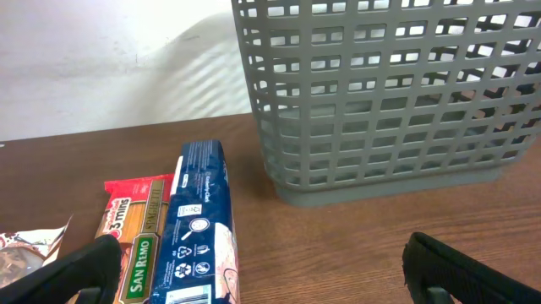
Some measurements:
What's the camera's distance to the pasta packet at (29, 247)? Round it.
12 in
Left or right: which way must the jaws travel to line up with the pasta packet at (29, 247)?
left
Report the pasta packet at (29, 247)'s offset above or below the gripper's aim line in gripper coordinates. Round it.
down 6 in
